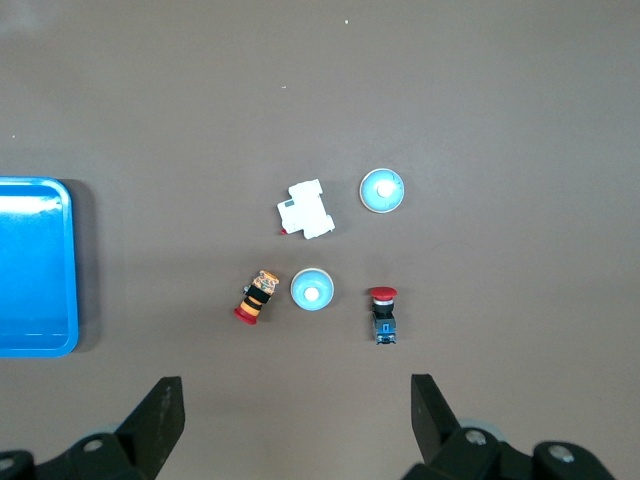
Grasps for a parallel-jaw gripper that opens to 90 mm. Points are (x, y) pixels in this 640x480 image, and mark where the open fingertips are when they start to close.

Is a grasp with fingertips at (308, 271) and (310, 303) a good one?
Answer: No

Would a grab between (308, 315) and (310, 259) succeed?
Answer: Yes

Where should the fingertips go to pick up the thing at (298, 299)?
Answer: [[285, 284], [339, 290]]

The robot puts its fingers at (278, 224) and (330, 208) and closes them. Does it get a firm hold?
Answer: Yes

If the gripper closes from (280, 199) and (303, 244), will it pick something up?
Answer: Yes

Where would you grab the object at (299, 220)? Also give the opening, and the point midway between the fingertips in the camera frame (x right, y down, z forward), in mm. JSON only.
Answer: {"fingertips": [[290, 183], [315, 240]], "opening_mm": 90, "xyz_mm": [-28, -43, 567]}

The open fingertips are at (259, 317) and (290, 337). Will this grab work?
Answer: No

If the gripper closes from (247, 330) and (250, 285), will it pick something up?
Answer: No

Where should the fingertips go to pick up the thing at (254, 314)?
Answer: [[240, 283], [274, 303]]

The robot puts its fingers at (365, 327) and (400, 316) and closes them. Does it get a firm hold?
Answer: Yes

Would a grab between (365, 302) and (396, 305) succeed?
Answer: Yes

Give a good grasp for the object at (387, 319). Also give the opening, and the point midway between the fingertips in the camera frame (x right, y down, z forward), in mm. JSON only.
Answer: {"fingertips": [[365, 314], [398, 312]], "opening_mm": 49, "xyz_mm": [90, 108, 581]}

